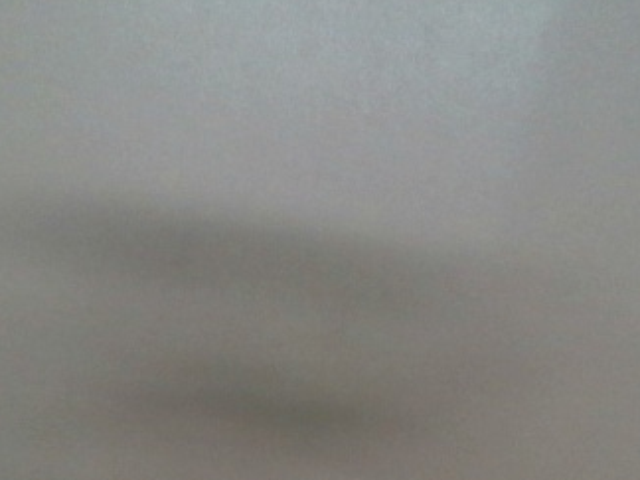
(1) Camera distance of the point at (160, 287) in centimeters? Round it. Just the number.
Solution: 44
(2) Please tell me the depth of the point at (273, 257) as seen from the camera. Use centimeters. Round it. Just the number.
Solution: 44
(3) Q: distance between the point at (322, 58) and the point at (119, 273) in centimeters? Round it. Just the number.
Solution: 16
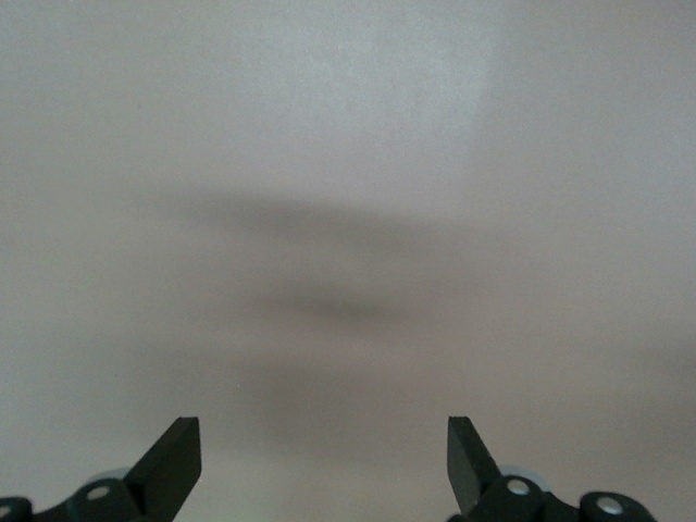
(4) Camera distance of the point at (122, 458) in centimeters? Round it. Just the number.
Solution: 52
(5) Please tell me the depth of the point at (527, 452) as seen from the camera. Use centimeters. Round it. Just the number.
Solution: 52
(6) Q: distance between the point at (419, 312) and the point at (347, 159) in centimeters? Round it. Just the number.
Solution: 18
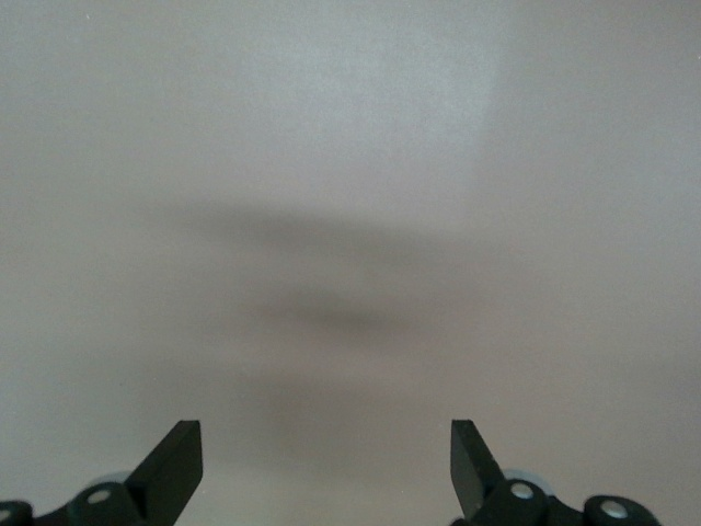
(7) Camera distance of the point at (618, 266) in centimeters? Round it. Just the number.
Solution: 45
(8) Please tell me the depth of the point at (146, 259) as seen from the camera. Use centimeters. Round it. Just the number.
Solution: 45
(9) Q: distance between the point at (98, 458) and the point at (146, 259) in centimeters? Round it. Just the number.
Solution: 27
